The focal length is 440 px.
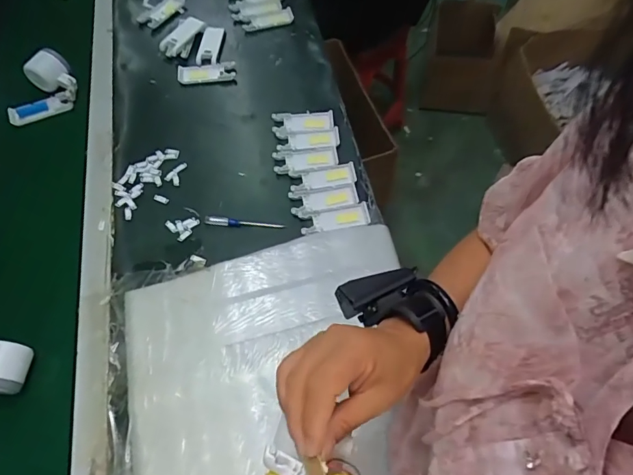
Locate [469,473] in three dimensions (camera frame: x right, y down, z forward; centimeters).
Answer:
(10.2, 15.7, 29.1)

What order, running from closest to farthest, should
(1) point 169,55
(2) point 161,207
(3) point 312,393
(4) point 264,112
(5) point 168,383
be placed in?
(3) point 312,393 < (5) point 168,383 < (2) point 161,207 < (4) point 264,112 < (1) point 169,55

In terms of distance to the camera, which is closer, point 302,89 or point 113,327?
point 113,327

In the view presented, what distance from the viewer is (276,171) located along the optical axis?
0.707m

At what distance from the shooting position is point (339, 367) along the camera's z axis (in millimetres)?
288

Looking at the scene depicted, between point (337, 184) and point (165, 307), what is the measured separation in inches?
12.52

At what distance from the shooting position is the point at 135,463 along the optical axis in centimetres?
50.6

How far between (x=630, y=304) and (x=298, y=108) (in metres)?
0.624

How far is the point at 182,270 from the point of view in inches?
24.82

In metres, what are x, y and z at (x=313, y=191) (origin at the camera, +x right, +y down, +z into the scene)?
(-0.004, -0.072, 0.693)

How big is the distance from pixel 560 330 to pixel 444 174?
4.618 ft

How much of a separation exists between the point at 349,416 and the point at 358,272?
35.0 centimetres

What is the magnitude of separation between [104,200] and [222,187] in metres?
0.182

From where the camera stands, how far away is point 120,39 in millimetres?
848

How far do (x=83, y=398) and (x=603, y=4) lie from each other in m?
2.135

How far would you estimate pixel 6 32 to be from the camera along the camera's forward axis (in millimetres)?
1397

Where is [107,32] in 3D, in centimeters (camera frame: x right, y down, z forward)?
(-41.9, -41.1, 87.6)

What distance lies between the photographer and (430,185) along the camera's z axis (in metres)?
1.577

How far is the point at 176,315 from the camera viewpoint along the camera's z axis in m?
0.585

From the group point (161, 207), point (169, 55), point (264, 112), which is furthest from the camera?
point (169, 55)

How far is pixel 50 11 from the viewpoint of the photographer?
135.0cm

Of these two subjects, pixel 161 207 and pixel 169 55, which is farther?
pixel 169 55

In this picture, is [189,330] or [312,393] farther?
[189,330]
